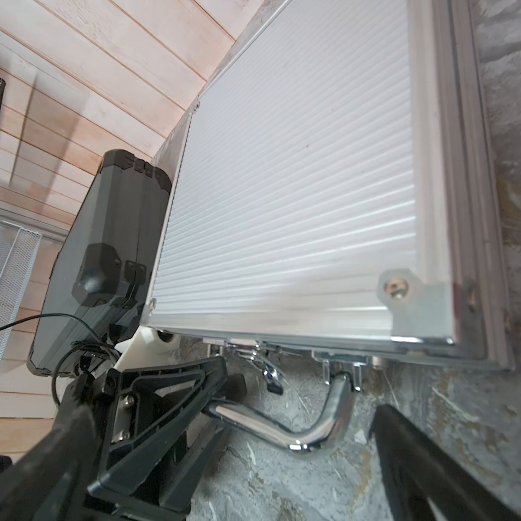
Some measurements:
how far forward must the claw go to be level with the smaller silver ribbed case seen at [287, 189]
76 millimeters
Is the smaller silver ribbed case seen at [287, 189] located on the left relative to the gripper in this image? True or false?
False
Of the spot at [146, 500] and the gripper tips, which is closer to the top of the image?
The gripper tips
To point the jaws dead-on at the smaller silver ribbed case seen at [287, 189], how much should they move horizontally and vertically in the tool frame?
Right: 23 millimeters / up: 53 millimeters
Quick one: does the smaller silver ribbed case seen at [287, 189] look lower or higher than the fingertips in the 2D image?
Higher
